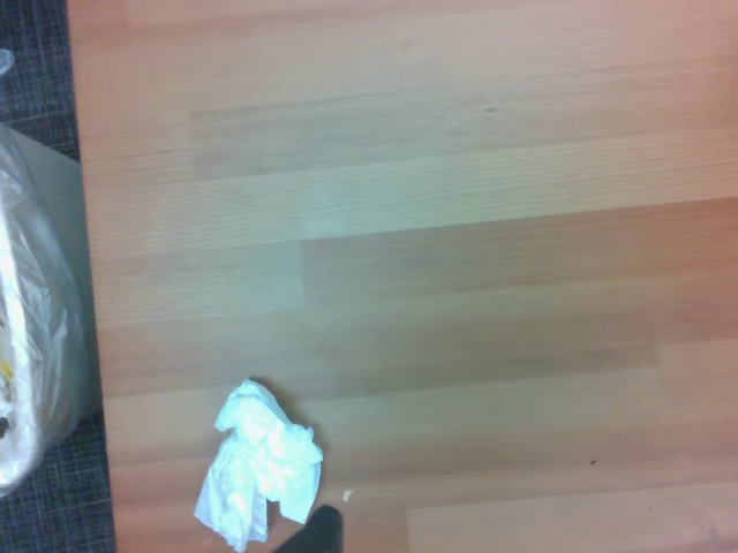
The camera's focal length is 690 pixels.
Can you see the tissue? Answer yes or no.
Yes
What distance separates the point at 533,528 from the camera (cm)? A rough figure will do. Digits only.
46
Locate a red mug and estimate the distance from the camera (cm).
Not in view
